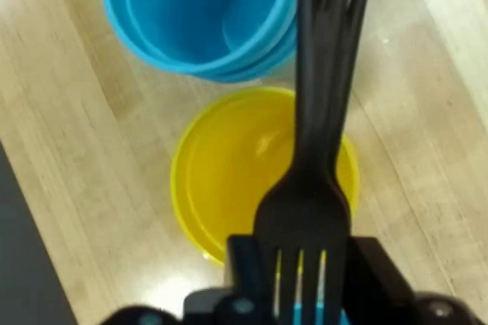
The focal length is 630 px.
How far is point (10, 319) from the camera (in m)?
1.73
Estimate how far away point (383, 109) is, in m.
0.38
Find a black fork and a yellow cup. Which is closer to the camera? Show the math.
Black fork: at (305, 212), depth ≈ 16.9 cm
Yellow cup: at (223, 168), depth ≈ 30.6 cm
Depths: 16.9 < 30.6
Closer to the camera: black fork
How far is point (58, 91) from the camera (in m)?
0.46
